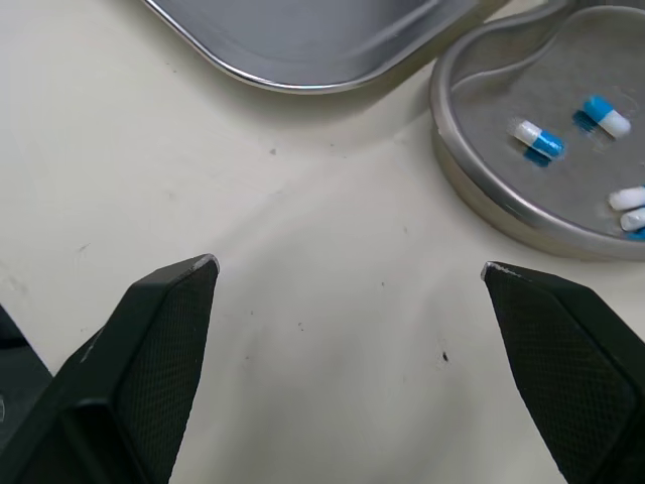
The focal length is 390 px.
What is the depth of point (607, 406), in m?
0.061
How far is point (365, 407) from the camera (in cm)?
12.1
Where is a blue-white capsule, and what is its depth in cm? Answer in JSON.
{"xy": [599, 110], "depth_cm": 16.1}
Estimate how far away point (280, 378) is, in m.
0.123
